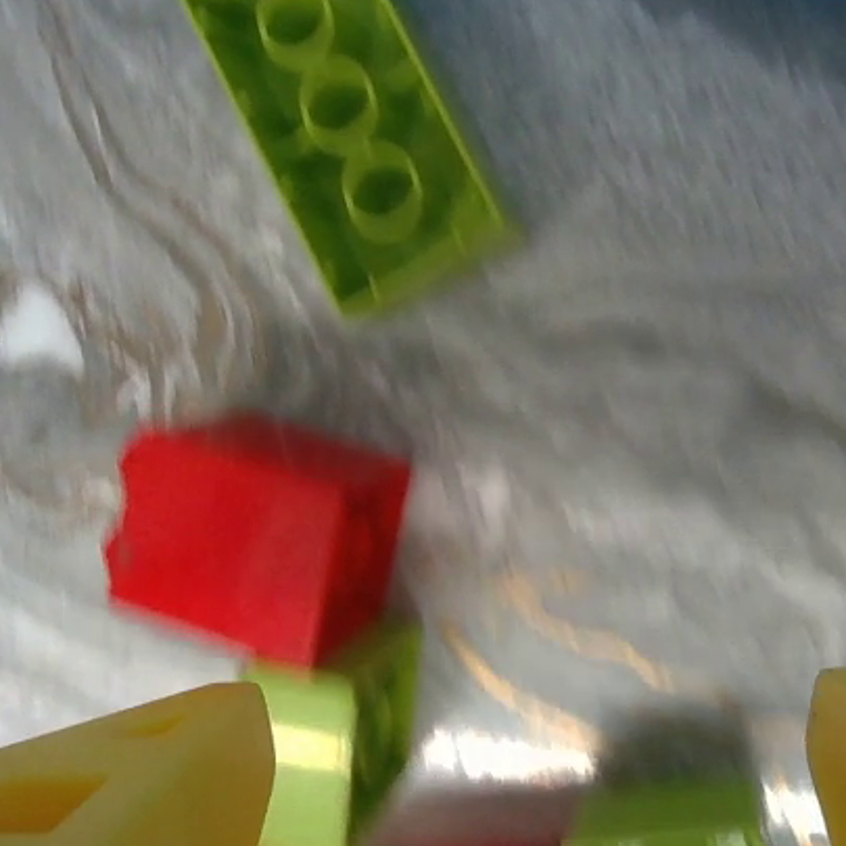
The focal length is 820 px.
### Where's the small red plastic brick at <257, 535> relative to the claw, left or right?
left

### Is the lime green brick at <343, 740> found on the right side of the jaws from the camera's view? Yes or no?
no

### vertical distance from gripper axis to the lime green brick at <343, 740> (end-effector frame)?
down 3.0 cm

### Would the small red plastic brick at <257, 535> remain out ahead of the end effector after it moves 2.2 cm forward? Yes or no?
yes

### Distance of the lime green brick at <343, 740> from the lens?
12.8 cm

